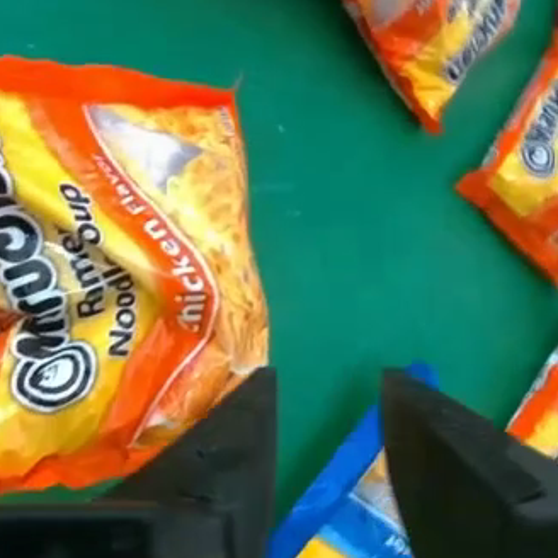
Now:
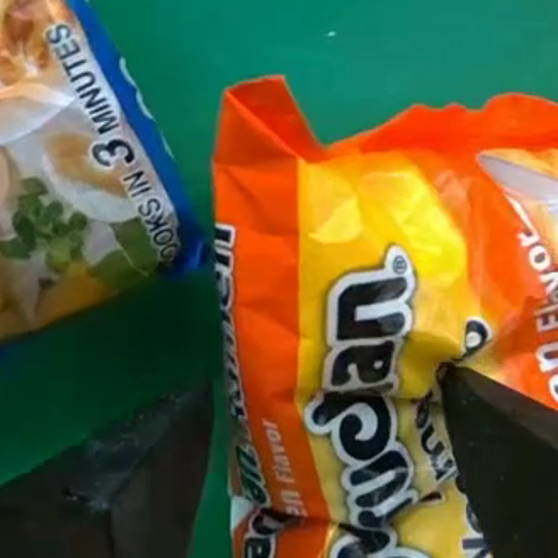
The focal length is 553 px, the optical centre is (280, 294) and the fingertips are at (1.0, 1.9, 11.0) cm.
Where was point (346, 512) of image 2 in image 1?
[8, 302]
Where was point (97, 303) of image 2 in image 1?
out of view
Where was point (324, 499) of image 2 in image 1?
out of view
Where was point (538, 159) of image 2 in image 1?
[146, 111]
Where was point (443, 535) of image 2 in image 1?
[98, 330]
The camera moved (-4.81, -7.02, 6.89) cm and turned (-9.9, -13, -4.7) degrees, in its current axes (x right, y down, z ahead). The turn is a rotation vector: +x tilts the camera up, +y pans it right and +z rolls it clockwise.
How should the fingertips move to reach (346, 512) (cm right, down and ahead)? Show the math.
Match in image 1: (8, 302)
Lens distortion: small
Without the rotation = (8, 302) rotated by (9.9, 13, 4.7) degrees = (152, 193)
Shift in y = 193 - 512 = -319 px
Pixels from centre = 193 - 294 = -101 px
Depth = (focal length * move down - pixels from centre * move ahead) / shift = (553 * (-7.02) - (-101) * 6.89) / (-319) = (-3882.06 - (-695.89)) / (-319) = -3186.17 / (-319) = 10.0 cm
Right of the camera = (x - centre x) * depth / focal length = (346 - 280) * 10.0 / 553 = 1.2 cm
Down from the camera = (y - centre y) * depth / focal length = (512 - 294) * 10.0 / 553 = 3.9 cm
From the fingertips = (right, down, depth) - fingertips = (1.2, 3.9, 10.0) - (1.0, 1.9, 11.0) = (0.2, 2.0, -1.0) cm
Between the fingers? maybe
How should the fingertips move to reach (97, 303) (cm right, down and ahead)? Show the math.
Match in image 1: out of view, so can't triangulate
Depth ~ 9.2 cm
Right of the camera = (x - centre x) * depth / focal length = (97 - 280) * 9.2 / 553 = -3.0 cm
Down from the camera = (y - centre y) * depth / focal length = (303 - 294) * 9.2 / 553 = 0.1 cm
From the fingertips = (right, down, depth) - fingertips = (-3.0, 0.1, 9.2) - (1.0, 1.9, 11.0) = (-4.0, -1.8, -1.8) cm
Between the fingers? no
